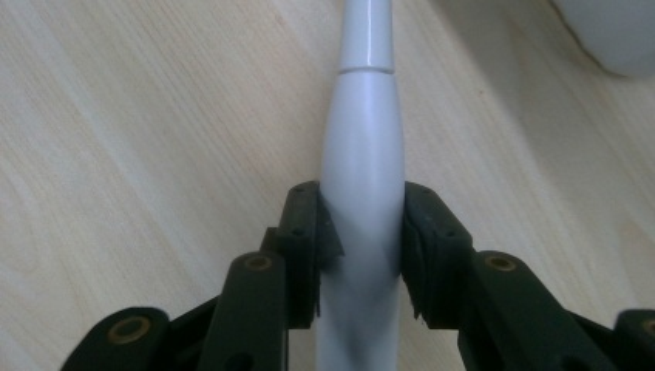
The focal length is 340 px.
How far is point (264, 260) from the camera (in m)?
0.070
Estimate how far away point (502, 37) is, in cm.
12.4
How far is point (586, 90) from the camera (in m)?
0.125
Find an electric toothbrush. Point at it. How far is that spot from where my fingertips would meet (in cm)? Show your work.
Where the fingertips would meet: pixel (353, 205), depth ≈ 11.2 cm
Electric toothbrush: pixel (363, 163), depth ≈ 8.5 cm
Forward = object depth − fingertip depth = 8.5 − 11.2 = -2.7 cm
Right of the fingertips ≈ 0.0 cm
Down from the fingertips ≈ -1.2 cm
Total distance = √(forward² + right² + down²) = √((-2.7)² + 0.0² + (-1.2)²) = 3.0 cm
